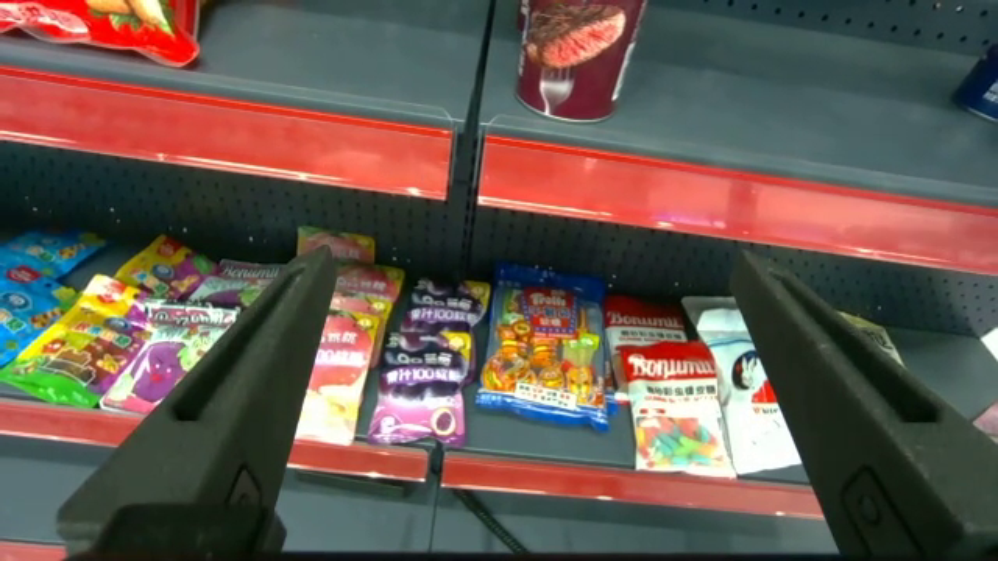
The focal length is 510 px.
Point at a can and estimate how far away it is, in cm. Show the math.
Location: (580, 33)
Edge pixels: (521, 51), (627, 62)
Apparent size = √((627 − 521)² + (62 − 51)²) = 107 px
Actual size ≈ 6.1 cm
Distance from the camera = focal length × actual size / apparent size = 510 × 6.1 / 107 = 29.1 cm
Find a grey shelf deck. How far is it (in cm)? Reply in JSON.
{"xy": [774, 100], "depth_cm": 37.8}
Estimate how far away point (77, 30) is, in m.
0.30
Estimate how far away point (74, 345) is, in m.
0.64
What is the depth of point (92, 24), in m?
0.30
